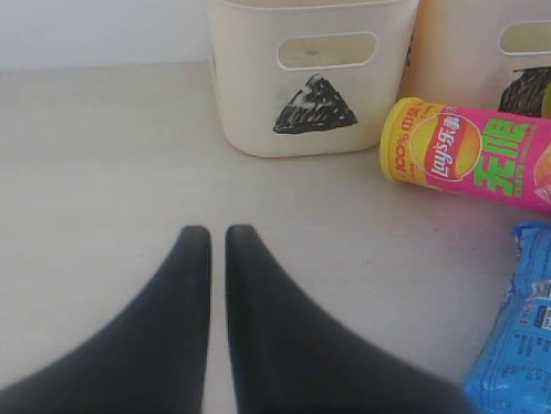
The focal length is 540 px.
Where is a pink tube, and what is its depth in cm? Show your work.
Pixel: (481, 154)
Edges: (475, 194), (492, 111)
Span in pixels = sqrt((492 - 475)**2 + (194 - 111)**2) = 85 px
Real span ~ 5.5 cm
Distance = focal length * real span / span in pixels = 540 * 5.5 / 85 = 34.9 cm
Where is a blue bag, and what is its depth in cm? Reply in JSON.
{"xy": [533, 341], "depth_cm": 25.3}
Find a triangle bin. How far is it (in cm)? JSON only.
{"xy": [251, 107], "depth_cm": 46.2}
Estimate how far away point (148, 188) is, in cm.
45.9
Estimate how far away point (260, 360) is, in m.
0.065
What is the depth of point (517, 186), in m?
0.332
